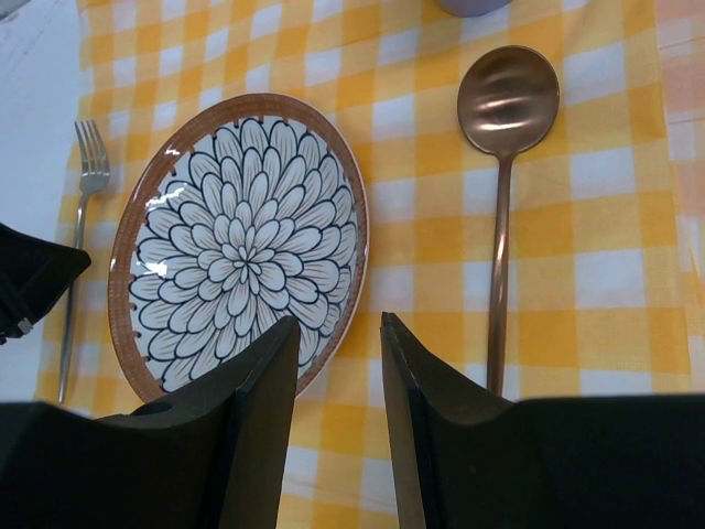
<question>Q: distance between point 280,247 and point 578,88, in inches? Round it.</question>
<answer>About 7 in</answer>
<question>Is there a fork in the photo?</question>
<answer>Yes, there is.</answer>
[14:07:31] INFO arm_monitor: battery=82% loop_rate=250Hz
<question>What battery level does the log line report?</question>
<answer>82%</answer>
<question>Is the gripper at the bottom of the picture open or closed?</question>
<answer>The gripper is open.</answer>
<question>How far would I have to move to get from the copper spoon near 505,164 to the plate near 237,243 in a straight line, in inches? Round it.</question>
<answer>About 7 in</answer>
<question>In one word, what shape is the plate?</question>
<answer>Oval</answer>
